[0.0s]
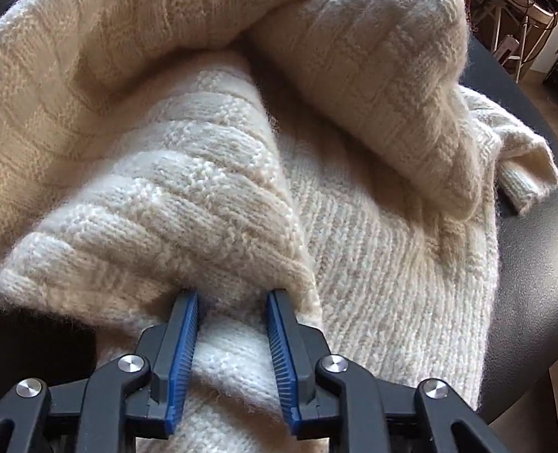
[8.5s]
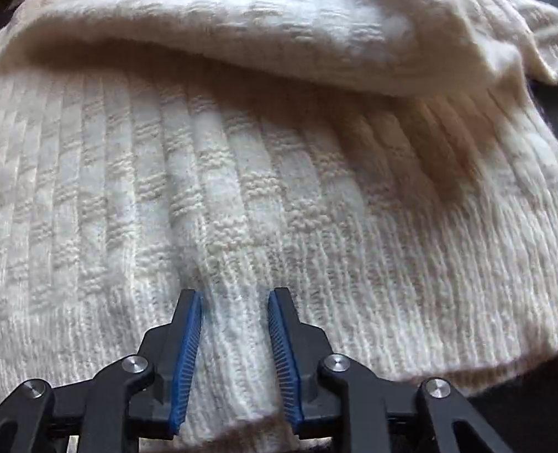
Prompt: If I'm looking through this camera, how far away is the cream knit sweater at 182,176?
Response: 5.5 inches.

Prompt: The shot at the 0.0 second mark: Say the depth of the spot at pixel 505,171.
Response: 9.4 inches.

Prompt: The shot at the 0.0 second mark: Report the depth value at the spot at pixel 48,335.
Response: 5.6 inches.

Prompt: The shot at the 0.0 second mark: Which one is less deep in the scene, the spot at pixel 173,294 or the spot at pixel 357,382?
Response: The spot at pixel 357,382.

